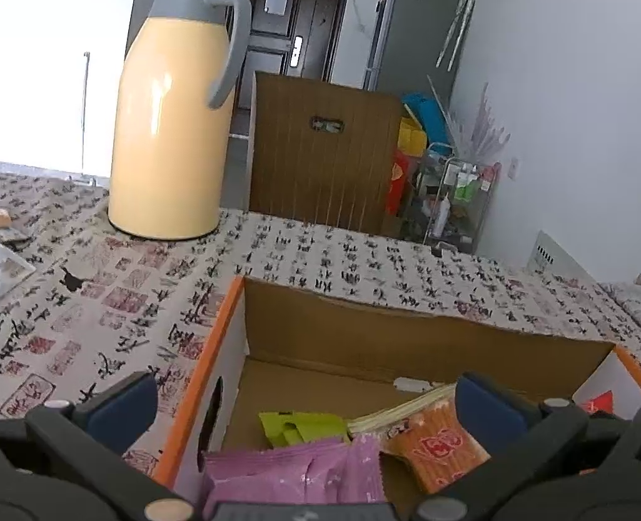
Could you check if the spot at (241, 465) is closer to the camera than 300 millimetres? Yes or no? Yes
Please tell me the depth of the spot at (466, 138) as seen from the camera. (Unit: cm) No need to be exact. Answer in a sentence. The spot at (466, 138) has a depth from the camera of 245 centimetres.
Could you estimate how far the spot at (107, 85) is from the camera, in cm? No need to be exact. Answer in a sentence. From the viewpoint of this photo, the spot at (107, 85) is 236 centimetres away.
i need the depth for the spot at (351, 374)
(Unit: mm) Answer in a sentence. The spot at (351, 374) has a depth from the camera of 353 millimetres.
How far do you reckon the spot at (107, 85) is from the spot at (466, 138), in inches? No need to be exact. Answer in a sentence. In the real scene, the spot at (107, 85) and the spot at (466, 138) are separated by 81 inches, point to point.
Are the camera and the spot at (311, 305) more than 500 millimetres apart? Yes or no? No
